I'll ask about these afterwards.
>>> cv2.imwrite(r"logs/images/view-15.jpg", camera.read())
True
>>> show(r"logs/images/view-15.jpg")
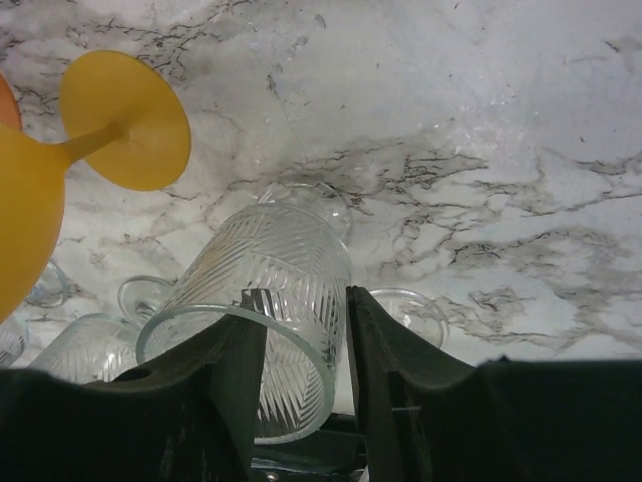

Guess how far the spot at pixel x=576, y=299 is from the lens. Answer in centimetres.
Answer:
22.2 centimeters
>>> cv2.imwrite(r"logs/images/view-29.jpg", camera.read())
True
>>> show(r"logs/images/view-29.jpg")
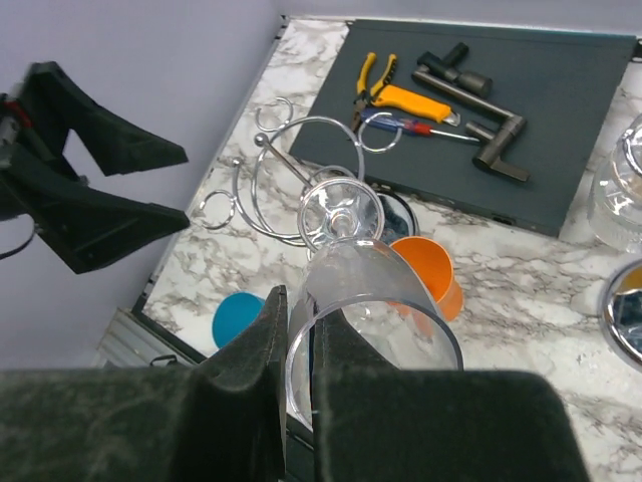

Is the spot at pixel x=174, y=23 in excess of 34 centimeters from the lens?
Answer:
Yes
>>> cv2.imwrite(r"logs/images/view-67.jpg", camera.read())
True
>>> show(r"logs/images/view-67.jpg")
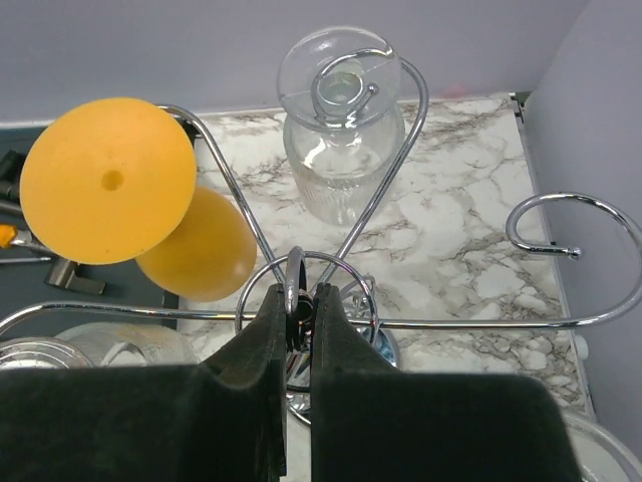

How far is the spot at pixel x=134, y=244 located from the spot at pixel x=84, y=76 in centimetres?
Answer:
49.1 centimeters
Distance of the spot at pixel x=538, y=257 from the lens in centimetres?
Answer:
48.9 centimeters
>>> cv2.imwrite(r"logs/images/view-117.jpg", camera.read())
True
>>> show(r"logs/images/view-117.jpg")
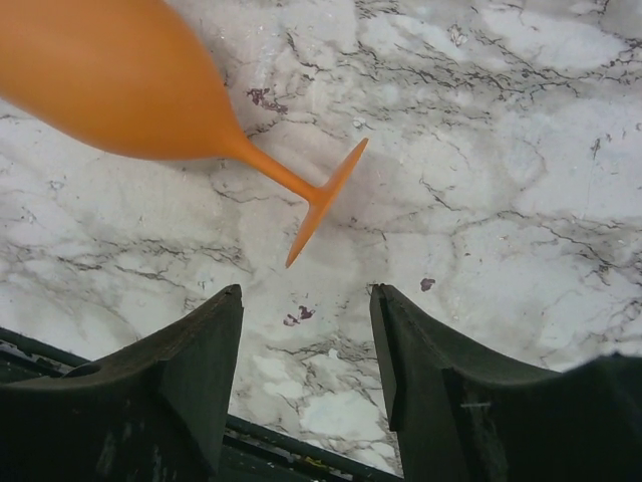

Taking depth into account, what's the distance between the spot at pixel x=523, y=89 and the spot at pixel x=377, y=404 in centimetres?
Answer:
21.3 centimeters
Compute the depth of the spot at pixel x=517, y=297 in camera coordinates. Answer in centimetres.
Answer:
24.2 centimeters
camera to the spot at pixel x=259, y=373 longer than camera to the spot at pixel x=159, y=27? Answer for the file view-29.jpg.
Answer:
No
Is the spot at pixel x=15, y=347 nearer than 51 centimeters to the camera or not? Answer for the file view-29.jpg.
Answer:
No
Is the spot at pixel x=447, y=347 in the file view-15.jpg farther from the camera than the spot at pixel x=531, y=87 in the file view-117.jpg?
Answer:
Yes
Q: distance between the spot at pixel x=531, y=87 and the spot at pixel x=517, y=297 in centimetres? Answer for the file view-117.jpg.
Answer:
12.2 centimeters
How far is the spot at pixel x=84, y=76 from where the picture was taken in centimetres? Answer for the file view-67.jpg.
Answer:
52.0 centimeters
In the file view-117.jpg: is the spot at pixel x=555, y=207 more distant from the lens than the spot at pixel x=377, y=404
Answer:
No
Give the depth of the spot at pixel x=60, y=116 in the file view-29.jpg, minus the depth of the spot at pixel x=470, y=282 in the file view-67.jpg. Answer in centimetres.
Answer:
-16.8 centimeters
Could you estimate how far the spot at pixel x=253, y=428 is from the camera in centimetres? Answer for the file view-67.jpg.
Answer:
6.1 centimeters
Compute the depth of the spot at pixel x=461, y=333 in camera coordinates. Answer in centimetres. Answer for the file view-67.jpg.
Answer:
46.3 centimeters
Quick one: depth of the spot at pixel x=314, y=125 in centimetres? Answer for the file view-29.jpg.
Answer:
69.2 centimeters
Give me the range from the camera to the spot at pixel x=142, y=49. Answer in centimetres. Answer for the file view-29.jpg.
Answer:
68.0 centimeters
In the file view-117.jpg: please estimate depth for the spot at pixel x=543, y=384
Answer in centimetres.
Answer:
4.2 centimeters
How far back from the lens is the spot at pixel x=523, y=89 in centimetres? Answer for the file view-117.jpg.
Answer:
21.5 centimeters
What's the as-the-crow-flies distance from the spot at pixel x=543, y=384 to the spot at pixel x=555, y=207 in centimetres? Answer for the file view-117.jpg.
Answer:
22.0 centimeters
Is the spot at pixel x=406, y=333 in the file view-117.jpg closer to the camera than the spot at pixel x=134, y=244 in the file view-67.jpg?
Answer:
Yes
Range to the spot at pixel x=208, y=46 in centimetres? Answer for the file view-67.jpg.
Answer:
48.5 centimeters
